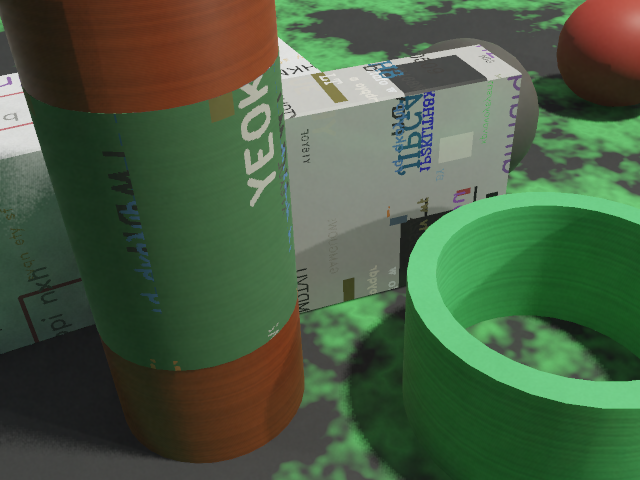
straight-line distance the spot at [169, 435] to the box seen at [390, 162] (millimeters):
112
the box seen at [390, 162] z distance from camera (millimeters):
237
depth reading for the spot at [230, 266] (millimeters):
173
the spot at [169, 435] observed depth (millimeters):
206
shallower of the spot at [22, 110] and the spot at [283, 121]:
spot at [283, 121]
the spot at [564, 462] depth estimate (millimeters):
175
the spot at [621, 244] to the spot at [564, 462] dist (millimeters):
82
